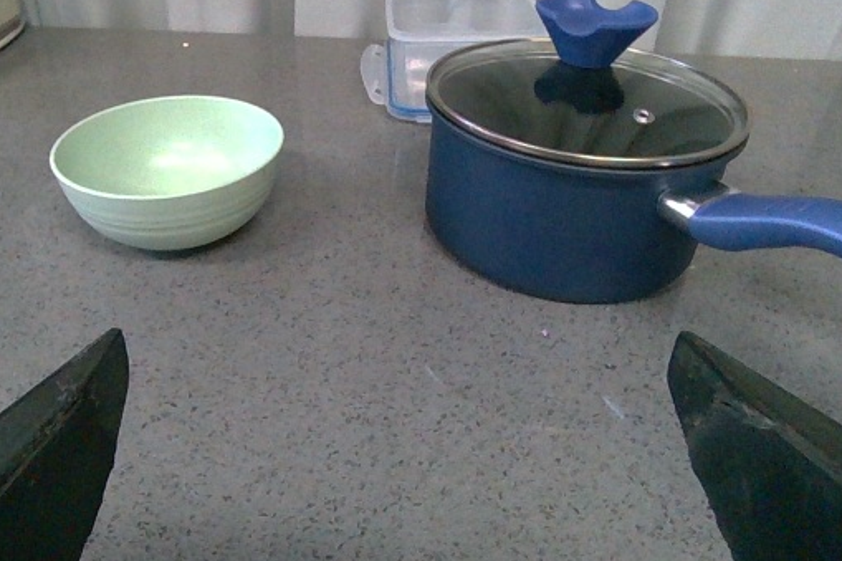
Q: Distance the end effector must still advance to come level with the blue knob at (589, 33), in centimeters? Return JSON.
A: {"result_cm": 25.0}
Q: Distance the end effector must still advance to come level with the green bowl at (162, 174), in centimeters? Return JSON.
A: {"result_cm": 31.3}
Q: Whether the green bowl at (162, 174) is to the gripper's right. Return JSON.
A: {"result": false}
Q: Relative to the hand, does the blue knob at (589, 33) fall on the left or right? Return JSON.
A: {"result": "right"}
